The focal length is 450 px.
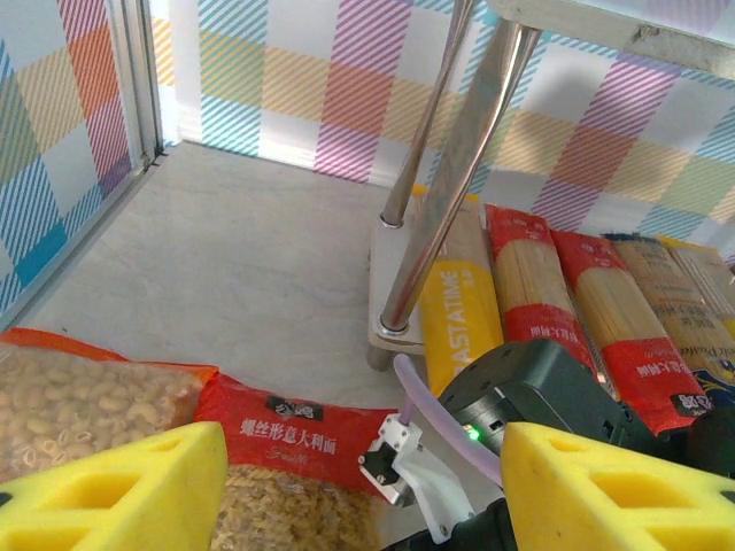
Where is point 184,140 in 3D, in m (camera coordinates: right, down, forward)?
(-0.270, -0.209, 0.686)

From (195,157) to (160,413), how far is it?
17.07 inches

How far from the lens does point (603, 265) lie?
50.7 centimetres

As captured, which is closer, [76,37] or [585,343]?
[585,343]

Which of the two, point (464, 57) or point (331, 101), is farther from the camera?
point (331, 101)

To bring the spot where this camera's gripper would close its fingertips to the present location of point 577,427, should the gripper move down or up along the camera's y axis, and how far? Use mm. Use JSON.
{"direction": "down", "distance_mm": 28}

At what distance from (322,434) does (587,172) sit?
0.562 m

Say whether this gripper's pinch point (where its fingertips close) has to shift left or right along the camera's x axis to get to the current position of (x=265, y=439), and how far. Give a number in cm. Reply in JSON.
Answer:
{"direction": "left", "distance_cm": 7.2}

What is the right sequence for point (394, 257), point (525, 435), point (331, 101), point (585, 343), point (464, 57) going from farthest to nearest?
point (331, 101)
point (464, 57)
point (394, 257)
point (585, 343)
point (525, 435)

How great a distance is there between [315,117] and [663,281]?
19.41 inches

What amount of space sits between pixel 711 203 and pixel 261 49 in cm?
70.2

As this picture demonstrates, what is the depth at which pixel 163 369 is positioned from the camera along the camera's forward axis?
0.366 meters

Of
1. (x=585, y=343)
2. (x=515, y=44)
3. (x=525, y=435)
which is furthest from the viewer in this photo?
(x=585, y=343)

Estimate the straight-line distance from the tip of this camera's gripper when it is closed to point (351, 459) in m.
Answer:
0.280

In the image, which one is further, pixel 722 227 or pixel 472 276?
pixel 722 227

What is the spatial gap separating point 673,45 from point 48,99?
1.815ft

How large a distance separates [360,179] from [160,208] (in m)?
0.294

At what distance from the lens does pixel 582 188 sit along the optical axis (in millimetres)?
690

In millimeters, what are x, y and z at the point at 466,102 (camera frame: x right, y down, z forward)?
(66, -109, 282)

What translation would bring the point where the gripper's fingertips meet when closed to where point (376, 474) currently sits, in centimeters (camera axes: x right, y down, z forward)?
(0.9, 9.2, 19.7)

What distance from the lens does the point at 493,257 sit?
508mm

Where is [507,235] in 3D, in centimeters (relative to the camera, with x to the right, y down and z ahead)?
(16.8, -4.8, 51.9)

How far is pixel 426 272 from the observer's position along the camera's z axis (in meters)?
0.364

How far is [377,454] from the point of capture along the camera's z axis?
0.293 m

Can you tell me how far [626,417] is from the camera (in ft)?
0.692

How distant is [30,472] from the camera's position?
0.971 ft

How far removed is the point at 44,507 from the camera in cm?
6.1
